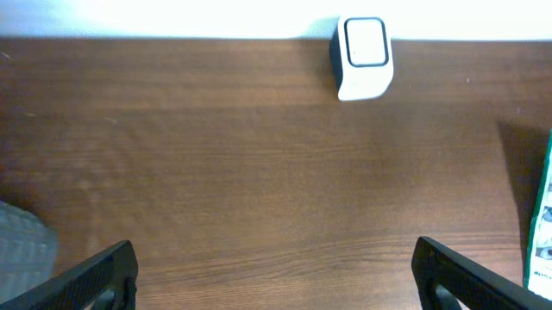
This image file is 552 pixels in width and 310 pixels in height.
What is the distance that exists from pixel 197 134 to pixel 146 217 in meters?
0.146

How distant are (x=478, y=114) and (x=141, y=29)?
0.646 metres

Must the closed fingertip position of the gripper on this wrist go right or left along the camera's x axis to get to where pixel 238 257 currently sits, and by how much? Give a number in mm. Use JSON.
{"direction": "left", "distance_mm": 53}

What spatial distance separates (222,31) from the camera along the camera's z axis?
1.707 ft

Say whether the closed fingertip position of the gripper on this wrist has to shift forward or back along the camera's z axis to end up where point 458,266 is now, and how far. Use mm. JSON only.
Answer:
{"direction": "back", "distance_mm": 22}

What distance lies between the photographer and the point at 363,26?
1.512 feet

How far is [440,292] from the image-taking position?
8.3cm

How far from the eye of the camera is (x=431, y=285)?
8.5 centimetres

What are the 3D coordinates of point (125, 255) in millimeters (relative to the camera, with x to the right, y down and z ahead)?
(-49, 32, 89)

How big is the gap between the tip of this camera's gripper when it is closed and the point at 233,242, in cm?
32.6

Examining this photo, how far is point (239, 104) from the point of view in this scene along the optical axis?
48.2 centimetres

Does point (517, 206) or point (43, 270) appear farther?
point (517, 206)

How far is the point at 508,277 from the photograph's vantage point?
16.76 inches

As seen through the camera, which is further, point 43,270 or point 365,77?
point 365,77

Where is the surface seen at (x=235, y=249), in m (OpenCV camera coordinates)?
(-0.060, 0.134, 0.399)

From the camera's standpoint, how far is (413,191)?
0.459m

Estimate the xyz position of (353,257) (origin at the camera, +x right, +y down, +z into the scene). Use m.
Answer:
(0.112, 0.151, 0.411)

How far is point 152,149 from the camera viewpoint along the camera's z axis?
0.438 meters

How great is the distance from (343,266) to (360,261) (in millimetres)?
26

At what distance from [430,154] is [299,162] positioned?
0.767 feet

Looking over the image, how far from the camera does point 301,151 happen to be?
1.518 ft

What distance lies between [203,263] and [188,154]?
165 mm

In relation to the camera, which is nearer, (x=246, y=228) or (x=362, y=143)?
(x=246, y=228)

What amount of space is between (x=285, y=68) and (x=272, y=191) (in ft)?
0.768

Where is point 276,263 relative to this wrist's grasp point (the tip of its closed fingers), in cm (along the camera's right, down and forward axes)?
(0.0, 12.1, 30.3)
